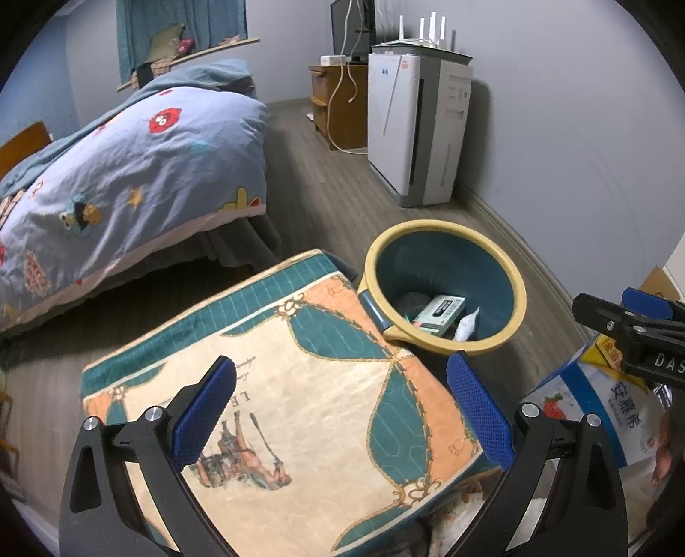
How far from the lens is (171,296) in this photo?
0.684 metres

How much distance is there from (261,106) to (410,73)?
0.474 m

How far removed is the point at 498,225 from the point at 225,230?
0.852 meters

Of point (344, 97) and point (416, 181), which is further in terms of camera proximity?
point (344, 97)

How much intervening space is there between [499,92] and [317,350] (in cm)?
90.7

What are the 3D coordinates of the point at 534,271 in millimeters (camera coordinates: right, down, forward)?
(606, -37, 676)

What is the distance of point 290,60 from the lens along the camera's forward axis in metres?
2.014

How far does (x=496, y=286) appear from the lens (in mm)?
412

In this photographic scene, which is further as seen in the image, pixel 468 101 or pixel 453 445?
pixel 468 101

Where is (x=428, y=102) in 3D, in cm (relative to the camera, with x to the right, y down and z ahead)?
(26.5, -55.7, 64.2)

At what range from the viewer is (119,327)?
60.2 centimetres

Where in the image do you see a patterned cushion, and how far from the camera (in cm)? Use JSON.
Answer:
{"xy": [300, 386], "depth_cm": 30.0}

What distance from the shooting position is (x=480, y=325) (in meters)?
0.463

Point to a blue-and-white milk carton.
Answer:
(600, 411)

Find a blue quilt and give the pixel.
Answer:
(129, 163)

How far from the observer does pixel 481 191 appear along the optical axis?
33.47 inches

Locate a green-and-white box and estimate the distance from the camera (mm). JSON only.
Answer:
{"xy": [441, 313], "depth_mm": 487}

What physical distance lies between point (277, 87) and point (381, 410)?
310.0 cm

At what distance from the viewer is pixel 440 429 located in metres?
0.254

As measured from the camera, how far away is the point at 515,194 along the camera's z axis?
27.20 inches

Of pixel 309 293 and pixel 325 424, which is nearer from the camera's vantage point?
pixel 325 424
